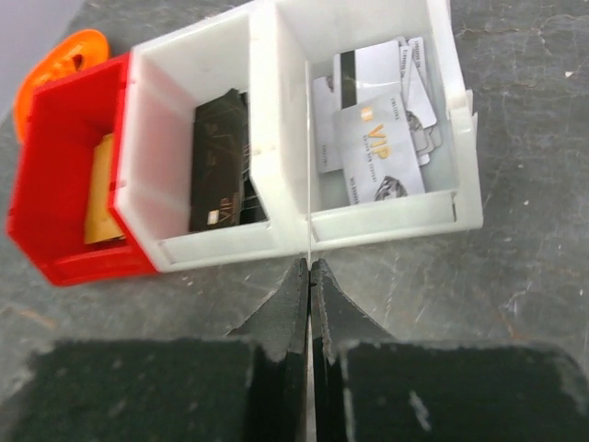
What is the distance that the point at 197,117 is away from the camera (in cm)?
37.1

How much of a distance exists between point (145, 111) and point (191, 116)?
55mm

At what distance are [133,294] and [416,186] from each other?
0.26m

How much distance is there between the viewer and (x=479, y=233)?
259mm

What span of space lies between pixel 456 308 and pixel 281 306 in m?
0.19

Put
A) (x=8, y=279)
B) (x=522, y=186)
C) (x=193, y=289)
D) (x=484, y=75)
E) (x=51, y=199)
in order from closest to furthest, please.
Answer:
(x=522, y=186)
(x=484, y=75)
(x=193, y=289)
(x=51, y=199)
(x=8, y=279)

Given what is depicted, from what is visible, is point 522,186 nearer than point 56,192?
Yes

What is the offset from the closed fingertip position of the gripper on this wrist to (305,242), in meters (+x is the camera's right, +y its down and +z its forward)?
(0.002, -0.002, 0.129)

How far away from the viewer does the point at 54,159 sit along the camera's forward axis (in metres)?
0.37

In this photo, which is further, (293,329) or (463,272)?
(463,272)

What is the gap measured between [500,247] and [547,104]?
4.15 inches

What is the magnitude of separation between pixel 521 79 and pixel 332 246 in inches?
7.08

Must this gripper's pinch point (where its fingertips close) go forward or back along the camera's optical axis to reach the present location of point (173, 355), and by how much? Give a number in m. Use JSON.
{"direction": "back", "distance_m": 0.115}

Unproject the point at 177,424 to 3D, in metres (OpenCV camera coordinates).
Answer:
(-0.009, 0.016, 0.031)

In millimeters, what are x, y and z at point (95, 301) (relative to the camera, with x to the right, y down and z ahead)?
(-187, 76, 381)

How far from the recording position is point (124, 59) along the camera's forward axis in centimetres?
33.3

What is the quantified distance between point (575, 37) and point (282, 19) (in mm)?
208

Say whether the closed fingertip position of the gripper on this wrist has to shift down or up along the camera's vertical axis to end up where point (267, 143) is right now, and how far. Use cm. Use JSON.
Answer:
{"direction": "up", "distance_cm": 6.6}

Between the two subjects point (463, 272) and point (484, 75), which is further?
point (484, 75)

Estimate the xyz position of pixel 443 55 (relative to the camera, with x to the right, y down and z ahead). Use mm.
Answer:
(83, -92, 218)

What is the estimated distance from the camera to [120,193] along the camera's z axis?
0.956ft

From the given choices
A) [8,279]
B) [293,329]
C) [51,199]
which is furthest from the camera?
[8,279]

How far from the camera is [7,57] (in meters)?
0.56

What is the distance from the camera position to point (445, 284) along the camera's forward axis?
0.849ft

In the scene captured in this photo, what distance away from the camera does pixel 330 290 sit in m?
0.11

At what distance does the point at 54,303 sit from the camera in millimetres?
402

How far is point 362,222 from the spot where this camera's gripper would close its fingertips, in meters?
0.12
